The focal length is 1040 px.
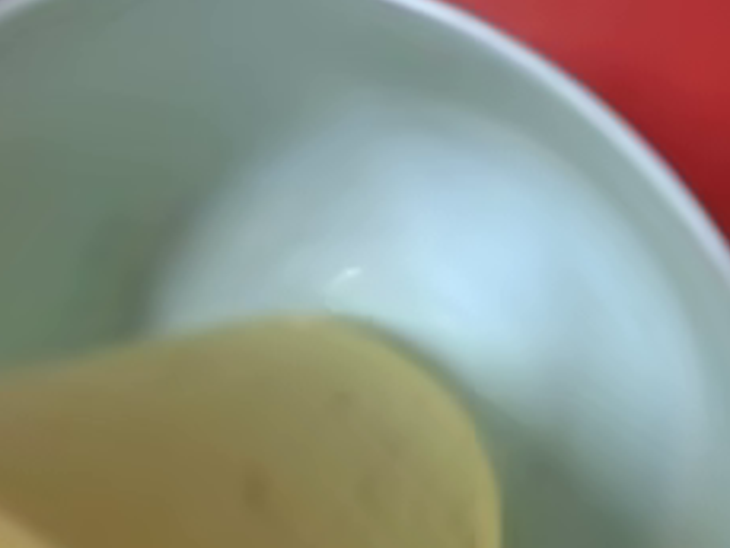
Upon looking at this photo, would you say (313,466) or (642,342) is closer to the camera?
(313,466)

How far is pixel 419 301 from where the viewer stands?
139 mm

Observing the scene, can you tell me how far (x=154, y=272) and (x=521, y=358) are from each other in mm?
51

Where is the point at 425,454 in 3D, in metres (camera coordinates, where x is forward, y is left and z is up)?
(0.114, -0.007, -0.020)

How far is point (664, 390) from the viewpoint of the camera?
128mm

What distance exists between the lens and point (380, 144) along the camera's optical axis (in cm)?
13.1

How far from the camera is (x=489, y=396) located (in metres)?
0.138

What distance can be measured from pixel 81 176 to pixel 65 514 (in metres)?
0.061

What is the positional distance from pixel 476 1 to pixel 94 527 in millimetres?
87

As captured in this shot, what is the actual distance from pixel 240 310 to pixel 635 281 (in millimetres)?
54

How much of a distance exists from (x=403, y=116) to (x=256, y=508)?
0.197ft

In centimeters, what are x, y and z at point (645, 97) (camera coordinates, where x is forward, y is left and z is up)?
(12.8, -3.5, 2.2)

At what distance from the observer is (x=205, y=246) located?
143mm

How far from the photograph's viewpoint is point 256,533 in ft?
0.259

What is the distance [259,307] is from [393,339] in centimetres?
1.9

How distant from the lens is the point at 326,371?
118 mm

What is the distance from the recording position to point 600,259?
0.128m

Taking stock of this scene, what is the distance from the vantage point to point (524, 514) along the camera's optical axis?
13.9 centimetres

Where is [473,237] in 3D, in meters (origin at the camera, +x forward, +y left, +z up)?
(0.134, -0.014, 0.005)

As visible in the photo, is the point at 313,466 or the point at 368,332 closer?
the point at 313,466
